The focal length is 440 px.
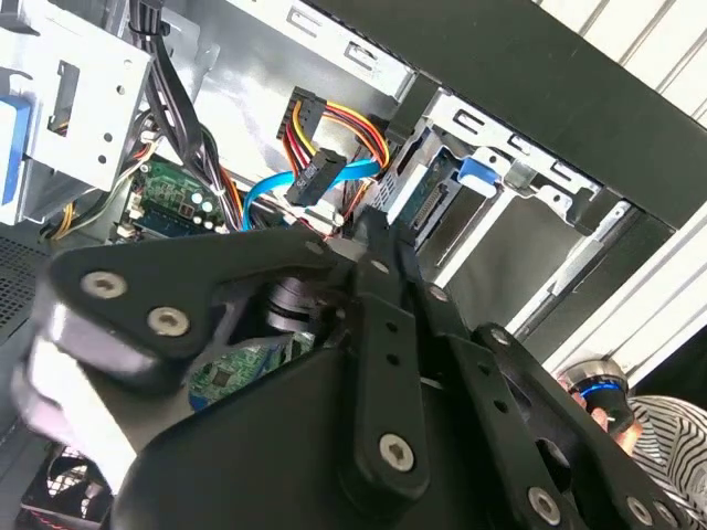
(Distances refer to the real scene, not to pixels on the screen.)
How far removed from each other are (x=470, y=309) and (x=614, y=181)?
144mm

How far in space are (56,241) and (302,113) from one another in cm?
26.8

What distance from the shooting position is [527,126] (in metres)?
0.160

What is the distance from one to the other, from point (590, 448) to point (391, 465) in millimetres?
54

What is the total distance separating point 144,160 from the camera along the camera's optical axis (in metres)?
0.311

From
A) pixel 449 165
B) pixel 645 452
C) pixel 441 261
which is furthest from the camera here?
pixel 645 452

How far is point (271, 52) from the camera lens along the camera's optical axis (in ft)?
0.997

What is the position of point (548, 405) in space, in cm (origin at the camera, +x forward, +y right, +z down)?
(10.2, 4.6, 3.4)

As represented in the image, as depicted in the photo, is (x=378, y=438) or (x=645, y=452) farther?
(x=645, y=452)

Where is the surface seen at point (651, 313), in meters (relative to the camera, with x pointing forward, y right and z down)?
(0.426, 0.295, 0.049)

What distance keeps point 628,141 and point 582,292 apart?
68mm

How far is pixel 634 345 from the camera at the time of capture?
44.6 cm

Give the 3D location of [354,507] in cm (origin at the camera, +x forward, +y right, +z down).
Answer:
(6.0, 0.0, 3.4)

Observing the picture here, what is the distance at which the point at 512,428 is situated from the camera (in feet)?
0.259

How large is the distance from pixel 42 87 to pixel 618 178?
22.3cm

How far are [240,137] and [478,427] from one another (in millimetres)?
305

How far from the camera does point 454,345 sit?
9.9 centimetres

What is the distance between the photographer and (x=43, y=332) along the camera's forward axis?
0.067 m

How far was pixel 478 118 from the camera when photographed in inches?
6.45

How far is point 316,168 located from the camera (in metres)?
0.158

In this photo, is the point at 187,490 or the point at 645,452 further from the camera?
the point at 645,452

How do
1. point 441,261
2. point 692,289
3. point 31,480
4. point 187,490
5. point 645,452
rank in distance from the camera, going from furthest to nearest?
point 645,452 → point 692,289 → point 31,480 → point 441,261 → point 187,490
